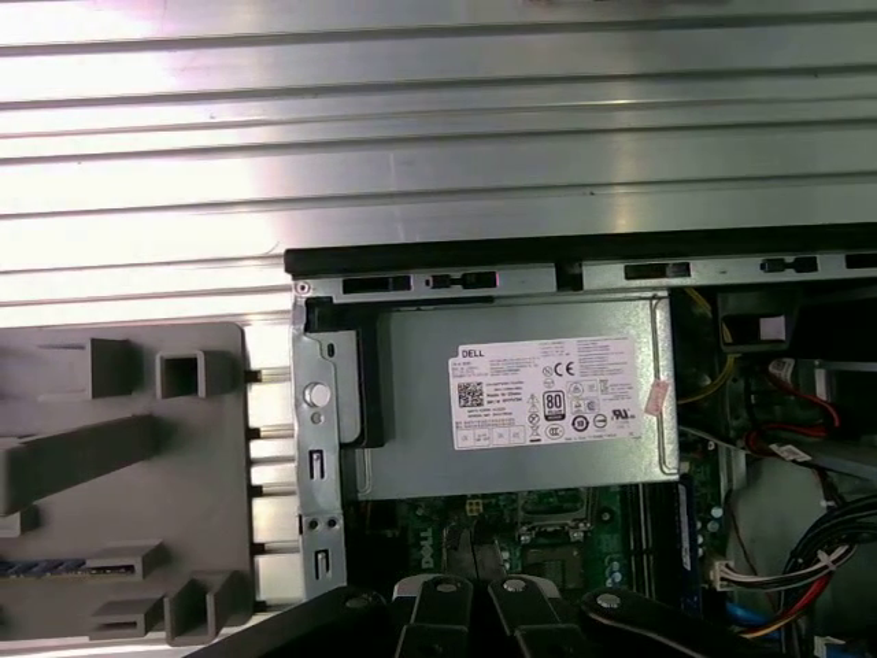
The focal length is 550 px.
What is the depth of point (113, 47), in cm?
38.4
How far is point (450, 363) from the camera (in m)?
0.223
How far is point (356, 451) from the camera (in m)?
0.221
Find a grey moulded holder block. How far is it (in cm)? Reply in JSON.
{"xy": [199, 373], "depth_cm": 33.3}
